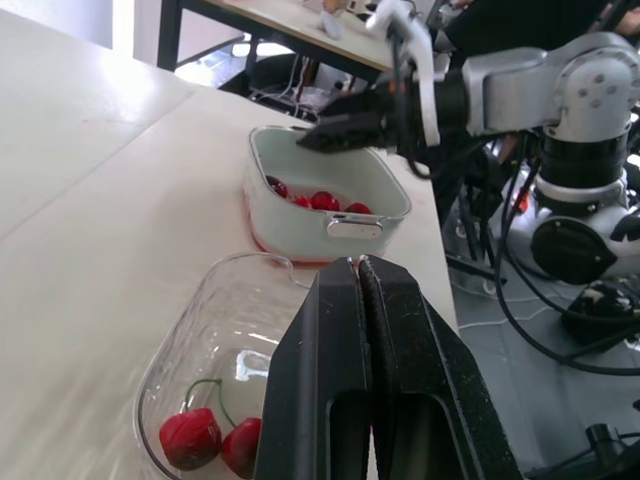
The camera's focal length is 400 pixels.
Distance of pixel (x=16, y=189) relative to pixel (x=408, y=356) (centimeters)?
Somewhere around 40.1 centimeters.
Calculate the distance from pixel (x=437, y=316) to pixel (x=291, y=336). In centimeters, please.
The distance is about 2.5 centimeters.
how far past pixel (x=408, y=356) is pixel (x=592, y=213), depth-wise
In centimeters, please.
About 26.0 centimeters further away.
Looking at this photo, what's the depth of pixel (x=291, y=336) (centimeters)?
Maybe 6.8 centimeters.
Is pixel (x=549, y=202) at a shallower depth than pixel (x=210, y=372)? True or false?
False
Find the depth of pixel (x=16, y=189). In centimeters, please.
Approximately 34.3 centimeters.
